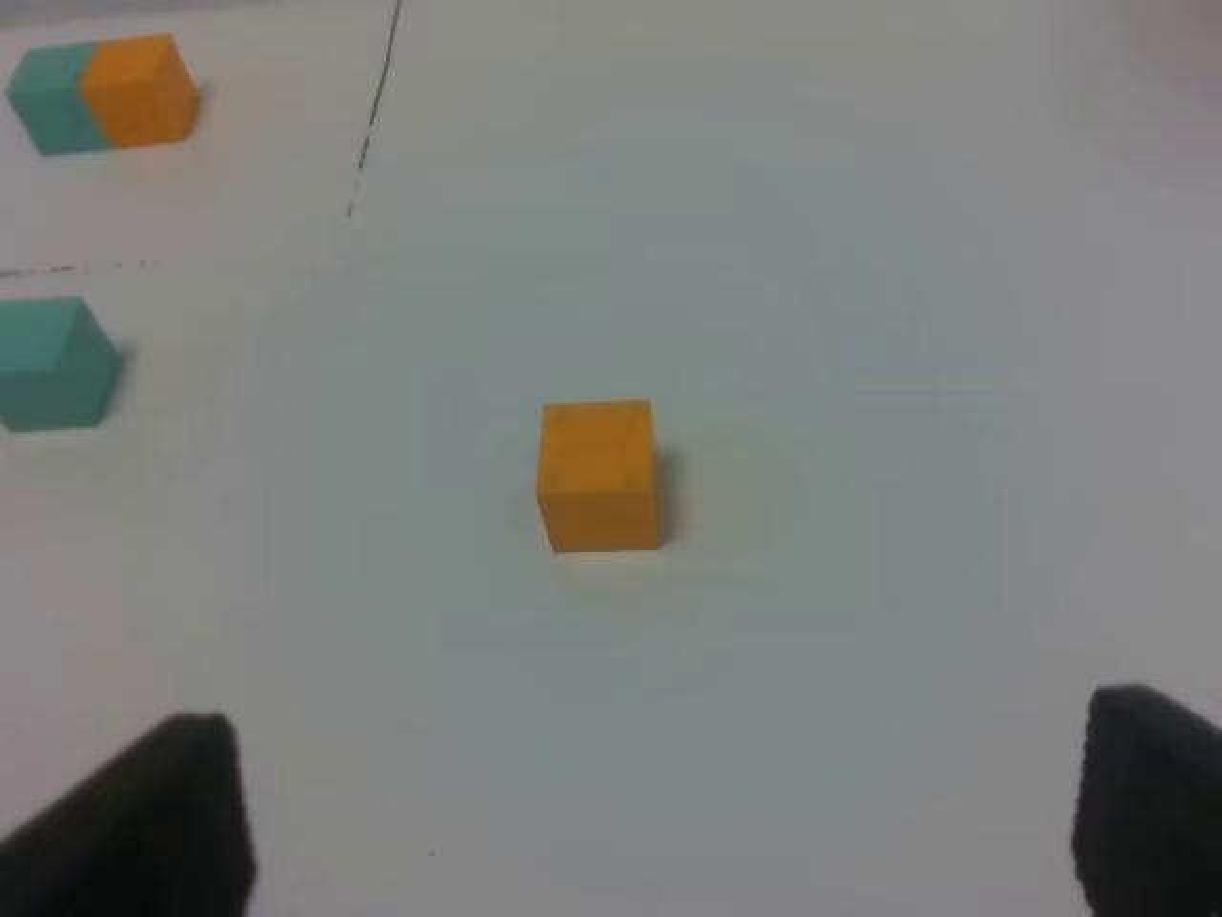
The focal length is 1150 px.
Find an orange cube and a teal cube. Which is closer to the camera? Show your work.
Orange cube: pixel (596, 476), depth: about 40.4 cm
Teal cube: pixel (56, 365), depth: about 46.4 cm
Depths: 40.4 < 46.4
Answer: orange cube
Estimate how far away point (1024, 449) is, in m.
0.445
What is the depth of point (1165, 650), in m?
0.386
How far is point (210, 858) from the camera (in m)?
0.110
